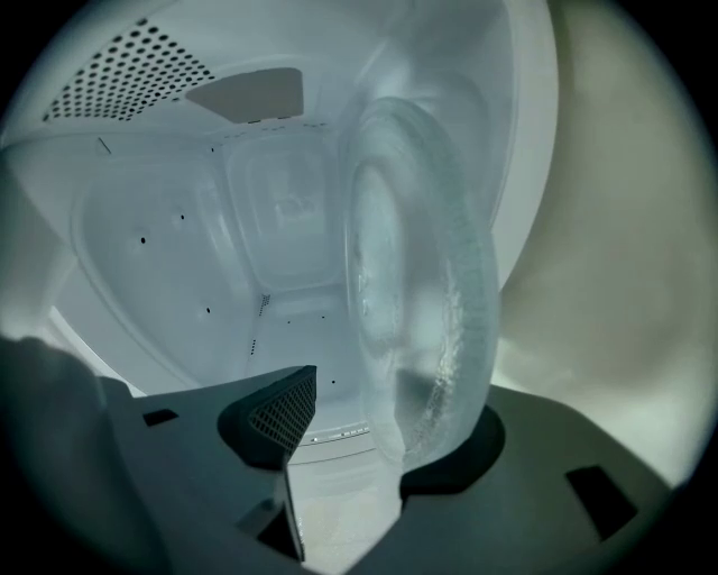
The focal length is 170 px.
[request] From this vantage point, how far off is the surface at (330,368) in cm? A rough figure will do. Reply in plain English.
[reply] Depth: 22 centimetres.
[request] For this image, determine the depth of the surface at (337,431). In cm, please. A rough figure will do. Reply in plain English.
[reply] Around 15 centimetres.
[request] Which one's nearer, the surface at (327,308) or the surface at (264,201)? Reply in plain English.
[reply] The surface at (264,201), by the look of it.
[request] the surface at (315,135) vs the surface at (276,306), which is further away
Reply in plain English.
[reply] The surface at (276,306), it's more distant.
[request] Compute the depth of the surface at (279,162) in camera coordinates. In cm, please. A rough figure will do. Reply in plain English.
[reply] Maybe 21 centimetres.
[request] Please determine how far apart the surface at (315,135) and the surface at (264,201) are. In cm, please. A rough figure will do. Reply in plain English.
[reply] My estimate is 13 centimetres.
